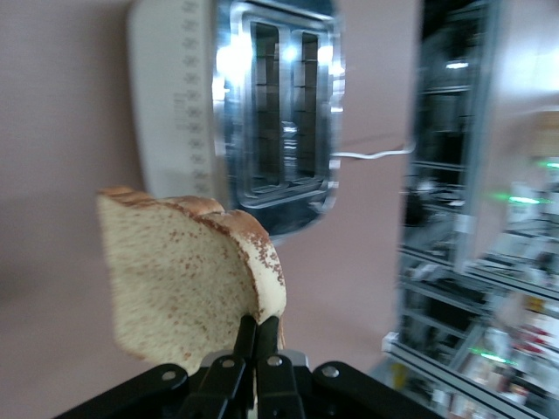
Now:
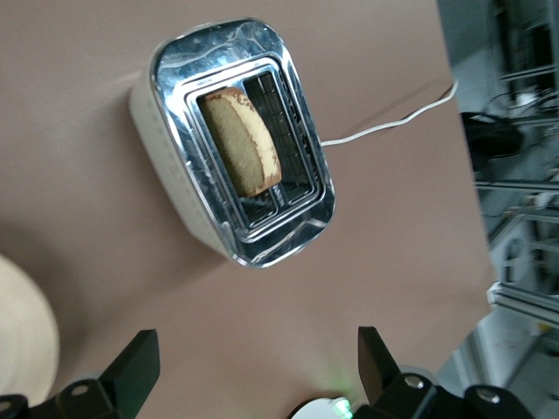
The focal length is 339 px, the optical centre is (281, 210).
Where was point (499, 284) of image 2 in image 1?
[395, 335]
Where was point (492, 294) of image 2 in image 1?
[386, 343]
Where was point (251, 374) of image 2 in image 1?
hidden
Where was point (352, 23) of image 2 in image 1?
[354, 50]
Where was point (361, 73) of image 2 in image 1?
[347, 99]
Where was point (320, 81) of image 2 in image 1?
hidden
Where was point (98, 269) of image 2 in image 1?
[11, 196]
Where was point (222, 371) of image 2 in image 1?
[123, 369]
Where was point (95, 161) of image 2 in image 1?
[60, 61]
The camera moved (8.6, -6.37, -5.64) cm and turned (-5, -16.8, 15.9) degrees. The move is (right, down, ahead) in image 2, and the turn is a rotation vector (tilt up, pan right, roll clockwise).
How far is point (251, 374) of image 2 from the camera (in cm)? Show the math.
In image 1: hidden, so can't triangulate
Depth by eye ≈ 58.1 cm
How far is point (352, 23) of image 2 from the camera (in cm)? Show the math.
In image 1: (354, 50)
Lens distortion: small
Without the rotation = (354, 50) rotated by (5, 16.8, -15.9) degrees = (413, -37)
Disparity in x = 413 - 352 = 61 px
Pixels from centre = 413 - 281 = 132 px
Depth = (focal length · move right - pixels from centre · move ahead) / disparity = (339 · 8.6 - 132 · (-5.64)) / 61 = (2915.4 - (-744.48)) / 61 = 3659.88 / 61 = 60.0 cm
